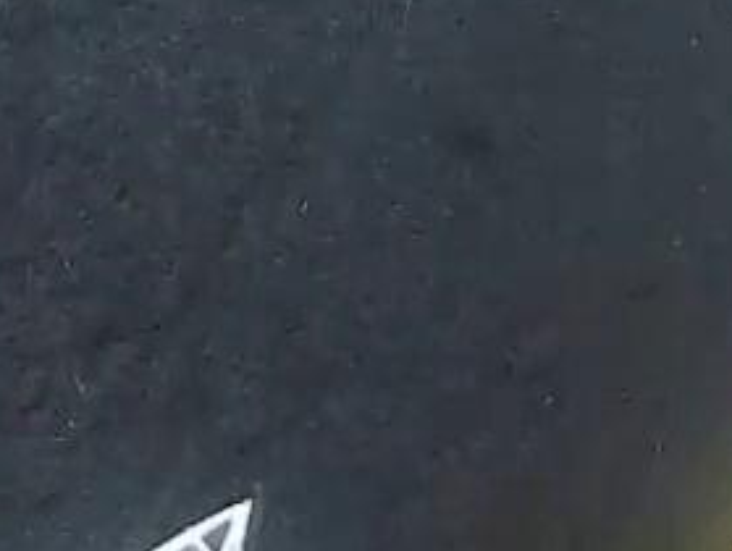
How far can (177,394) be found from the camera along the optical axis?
0.214 m

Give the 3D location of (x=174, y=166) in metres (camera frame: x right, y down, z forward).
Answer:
(-0.038, -0.021, 0.239)

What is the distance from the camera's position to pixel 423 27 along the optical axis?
0.911 feet

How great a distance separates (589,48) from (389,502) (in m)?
0.131

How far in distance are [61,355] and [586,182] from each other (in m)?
0.122

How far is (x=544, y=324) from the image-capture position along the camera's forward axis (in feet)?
0.801

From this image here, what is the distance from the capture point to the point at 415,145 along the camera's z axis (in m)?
0.259

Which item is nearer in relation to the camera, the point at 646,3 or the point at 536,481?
the point at 536,481

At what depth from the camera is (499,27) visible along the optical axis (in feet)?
0.933

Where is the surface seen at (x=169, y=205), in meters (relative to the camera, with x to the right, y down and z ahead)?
(-0.038, -0.013, 0.234)

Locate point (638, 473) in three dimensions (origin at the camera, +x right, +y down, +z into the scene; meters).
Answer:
(0.054, 0.039, 0.232)

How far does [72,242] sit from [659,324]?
0.398 ft

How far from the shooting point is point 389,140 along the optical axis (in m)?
0.258

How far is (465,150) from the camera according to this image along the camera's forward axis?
26.2cm

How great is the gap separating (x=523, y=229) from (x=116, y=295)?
0.088 m

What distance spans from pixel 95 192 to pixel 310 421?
0.061 meters

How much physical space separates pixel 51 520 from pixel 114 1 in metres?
0.115

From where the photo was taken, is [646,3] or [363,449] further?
[646,3]

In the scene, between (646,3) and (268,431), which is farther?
(646,3)

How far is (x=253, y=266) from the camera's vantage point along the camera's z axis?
0.761 feet

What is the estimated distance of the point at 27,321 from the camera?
0.214 m
